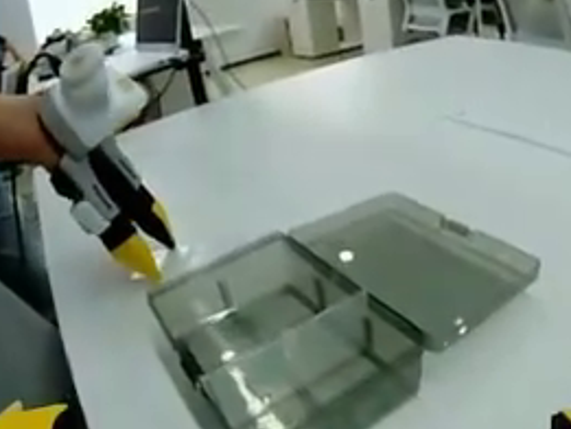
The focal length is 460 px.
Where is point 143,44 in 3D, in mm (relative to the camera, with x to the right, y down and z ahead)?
(-371, -435, 1100)

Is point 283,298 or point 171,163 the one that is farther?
point 171,163

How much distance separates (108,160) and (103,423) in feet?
0.772

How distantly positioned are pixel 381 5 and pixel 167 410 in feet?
13.123

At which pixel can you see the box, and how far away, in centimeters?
(281,344), 25.0 centimeters

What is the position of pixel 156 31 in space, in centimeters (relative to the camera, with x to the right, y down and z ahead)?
(-31.2, -43.2, 101.2)

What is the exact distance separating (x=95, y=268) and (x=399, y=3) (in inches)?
149.14

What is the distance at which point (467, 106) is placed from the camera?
0.678m

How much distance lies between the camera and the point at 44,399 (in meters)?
0.293

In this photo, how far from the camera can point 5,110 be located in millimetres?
321

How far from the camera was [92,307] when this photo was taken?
15.25 inches

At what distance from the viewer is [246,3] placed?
494.3cm

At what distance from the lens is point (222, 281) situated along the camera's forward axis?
340 millimetres

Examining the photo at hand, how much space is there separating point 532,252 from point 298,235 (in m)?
0.196

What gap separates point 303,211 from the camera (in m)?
0.472

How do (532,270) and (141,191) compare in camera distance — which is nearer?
(532,270)

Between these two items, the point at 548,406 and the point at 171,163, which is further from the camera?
the point at 171,163

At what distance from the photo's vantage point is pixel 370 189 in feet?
1.612
